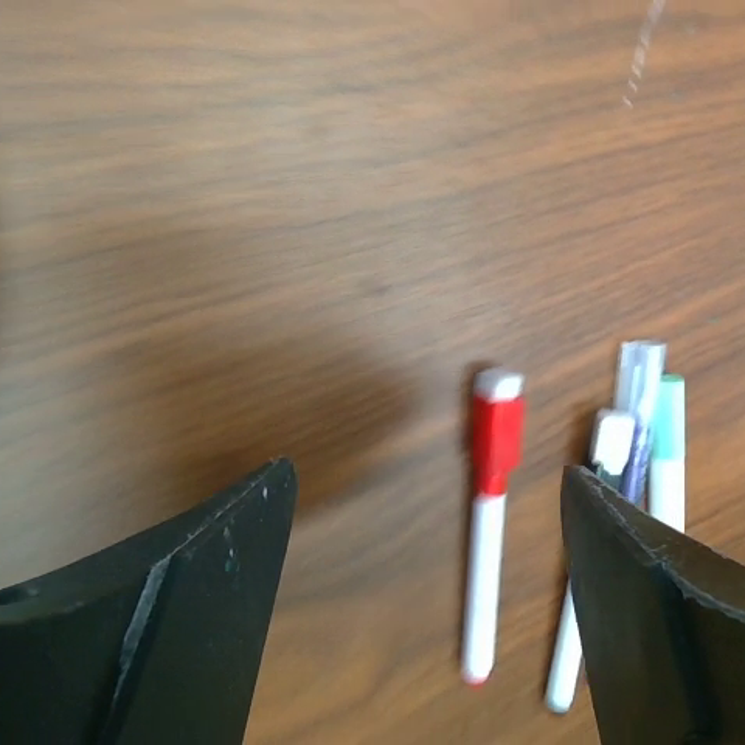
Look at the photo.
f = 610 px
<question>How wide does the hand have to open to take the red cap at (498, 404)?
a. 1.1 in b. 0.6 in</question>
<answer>b</answer>
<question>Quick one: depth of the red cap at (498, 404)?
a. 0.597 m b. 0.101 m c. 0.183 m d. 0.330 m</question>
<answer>c</answer>
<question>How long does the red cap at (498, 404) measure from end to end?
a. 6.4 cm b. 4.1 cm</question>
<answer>b</answer>
